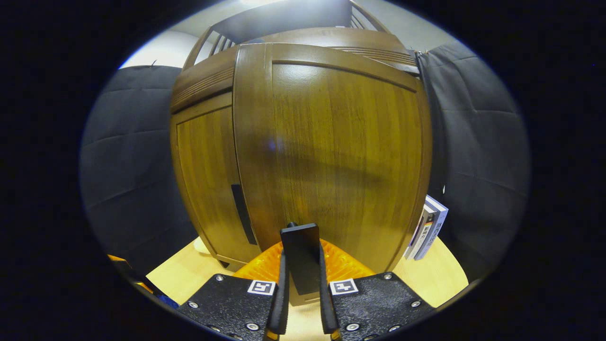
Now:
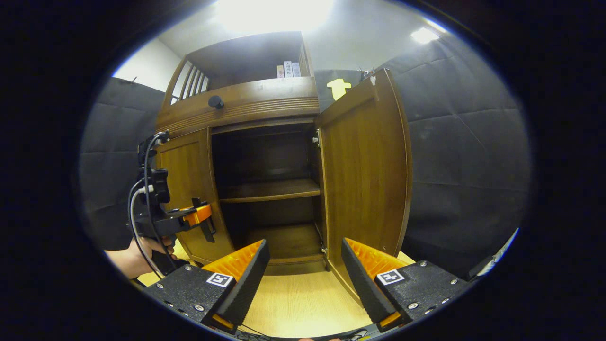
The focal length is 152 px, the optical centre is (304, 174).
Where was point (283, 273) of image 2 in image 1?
hidden
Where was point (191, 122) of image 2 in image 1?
[216, 78]
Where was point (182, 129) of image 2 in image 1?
[203, 88]
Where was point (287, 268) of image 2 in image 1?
hidden
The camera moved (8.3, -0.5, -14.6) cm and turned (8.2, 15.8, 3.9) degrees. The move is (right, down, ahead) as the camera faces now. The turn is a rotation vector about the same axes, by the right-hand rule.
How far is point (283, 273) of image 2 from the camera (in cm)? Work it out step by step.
In image 1: hidden, so can't triangulate
Estimated depth: about 45.1 cm
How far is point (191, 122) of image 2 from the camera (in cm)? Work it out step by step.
In image 1: (216, 78)
Lens distortion: too large to triangulate
Estimated depth: about 31.5 cm
